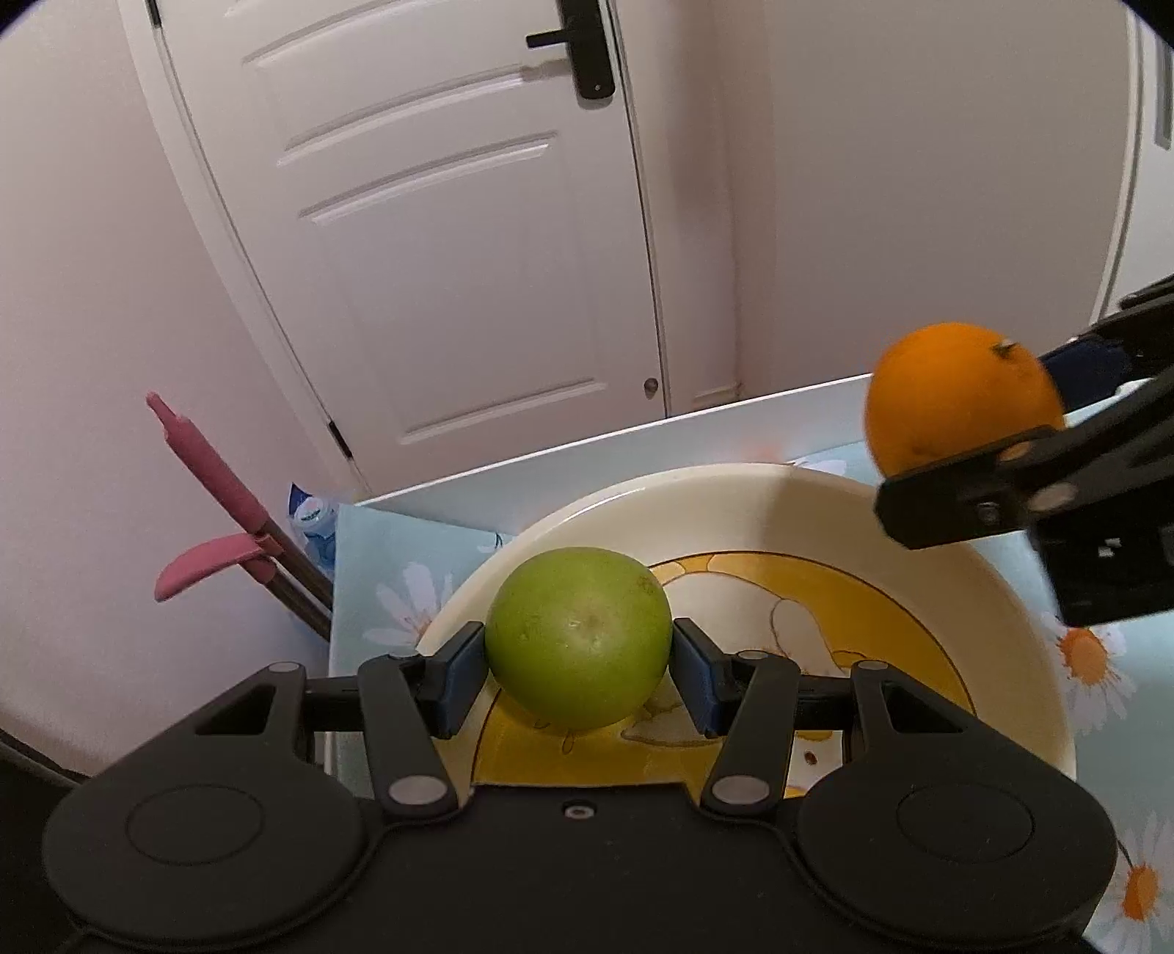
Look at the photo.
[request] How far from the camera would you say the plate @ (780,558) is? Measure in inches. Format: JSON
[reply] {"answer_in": 7.6}
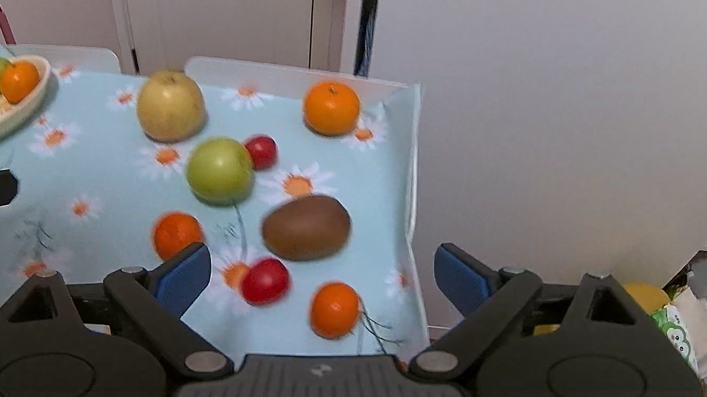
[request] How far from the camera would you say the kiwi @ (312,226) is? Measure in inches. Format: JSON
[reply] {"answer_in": 10.9}
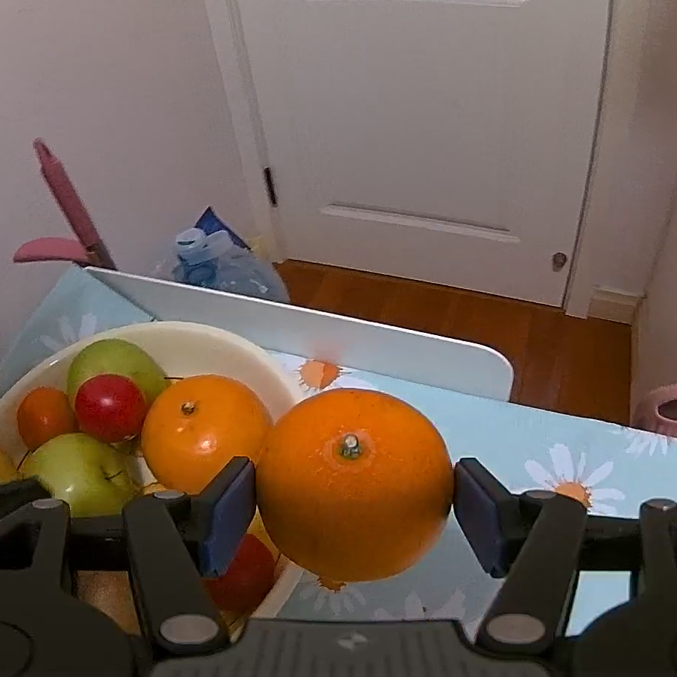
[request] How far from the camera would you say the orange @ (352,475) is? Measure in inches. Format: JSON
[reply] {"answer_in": 4.7}
